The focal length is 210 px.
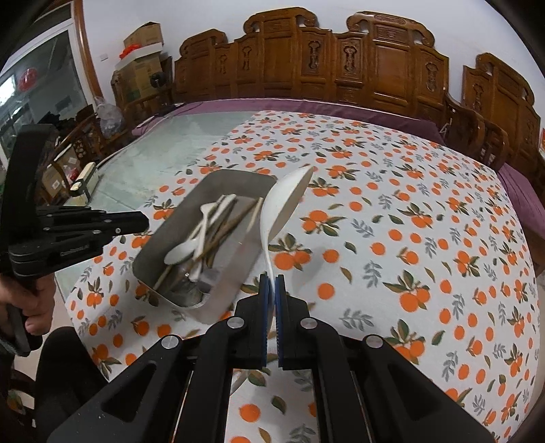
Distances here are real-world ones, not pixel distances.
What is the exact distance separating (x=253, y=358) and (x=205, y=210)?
0.863 feet

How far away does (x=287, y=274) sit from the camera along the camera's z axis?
0.249 meters

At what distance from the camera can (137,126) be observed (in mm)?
1253

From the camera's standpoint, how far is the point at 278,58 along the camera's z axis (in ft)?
3.327

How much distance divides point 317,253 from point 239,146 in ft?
1.143

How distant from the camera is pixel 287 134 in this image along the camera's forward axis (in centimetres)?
50.0

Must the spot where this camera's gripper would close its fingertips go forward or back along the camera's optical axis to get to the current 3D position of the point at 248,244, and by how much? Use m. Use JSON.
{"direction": "forward", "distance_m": 0.107}

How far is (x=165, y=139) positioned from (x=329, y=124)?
1.820 ft

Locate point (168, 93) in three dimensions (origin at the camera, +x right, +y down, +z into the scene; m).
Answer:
(-0.943, -1.256, 1.454)

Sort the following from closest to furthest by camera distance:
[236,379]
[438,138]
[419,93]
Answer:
[236,379] < [438,138] < [419,93]

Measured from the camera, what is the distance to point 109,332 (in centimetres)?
20.6

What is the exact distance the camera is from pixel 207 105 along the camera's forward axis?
50.55 inches

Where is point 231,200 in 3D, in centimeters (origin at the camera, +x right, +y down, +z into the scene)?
(-6.4, -4.6, 32.8)

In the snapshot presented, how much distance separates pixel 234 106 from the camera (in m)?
1.131

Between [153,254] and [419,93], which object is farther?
[419,93]

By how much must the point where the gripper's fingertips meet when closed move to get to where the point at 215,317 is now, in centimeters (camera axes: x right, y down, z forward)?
(-6.1, 5.7, 7.8)

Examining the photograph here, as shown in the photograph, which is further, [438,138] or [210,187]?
[438,138]

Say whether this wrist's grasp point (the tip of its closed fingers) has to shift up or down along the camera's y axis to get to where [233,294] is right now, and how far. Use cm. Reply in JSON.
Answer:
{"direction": "down", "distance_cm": 3.6}

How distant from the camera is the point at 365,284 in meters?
0.225

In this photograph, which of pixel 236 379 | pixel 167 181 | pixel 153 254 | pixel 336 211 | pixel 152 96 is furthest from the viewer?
pixel 152 96

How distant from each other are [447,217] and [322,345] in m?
0.360

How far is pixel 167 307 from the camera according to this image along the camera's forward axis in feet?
0.761

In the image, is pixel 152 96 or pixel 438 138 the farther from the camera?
pixel 152 96

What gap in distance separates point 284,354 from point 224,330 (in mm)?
25

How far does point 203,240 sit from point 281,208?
178 mm

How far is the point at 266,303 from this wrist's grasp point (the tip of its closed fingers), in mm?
31

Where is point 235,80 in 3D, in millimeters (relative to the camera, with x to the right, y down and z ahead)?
(-262, -1089, 1228)
